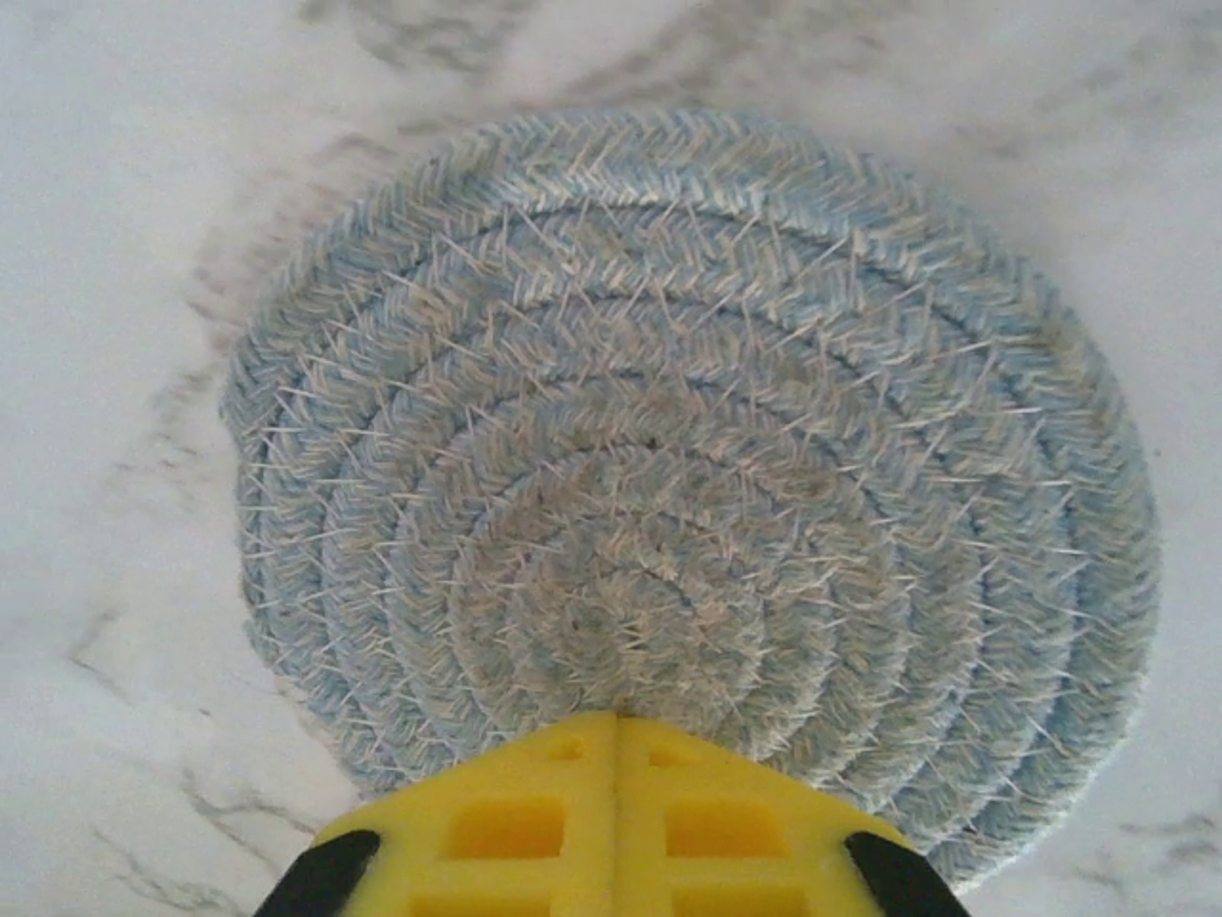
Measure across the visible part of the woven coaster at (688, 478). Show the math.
Real span ≈ 10.6 cm
Opposite edges: (222, 404), (1158, 548)
Span in the image = √((1158 − 222)² + (548 − 404)²) = 947 px
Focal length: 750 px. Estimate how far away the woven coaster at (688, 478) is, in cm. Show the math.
Distance from the camera = focal length × real span / span in the image = 750 × 10.6 / 947 = 8.4 cm
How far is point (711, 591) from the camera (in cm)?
8.6
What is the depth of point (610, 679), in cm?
9.2
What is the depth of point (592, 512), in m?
0.09
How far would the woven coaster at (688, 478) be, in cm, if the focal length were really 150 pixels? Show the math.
Distance from the camera = focal length × real span / span in the image = 150 × 10.6 / 947 = 1.7 cm
